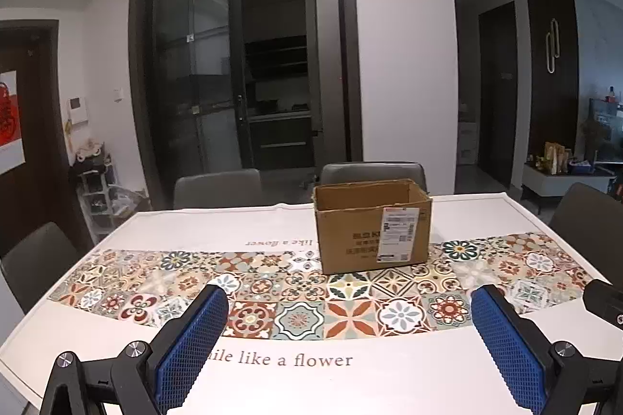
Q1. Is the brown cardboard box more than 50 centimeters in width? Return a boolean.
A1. false

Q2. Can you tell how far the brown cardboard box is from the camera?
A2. roughly 55.6 centimeters

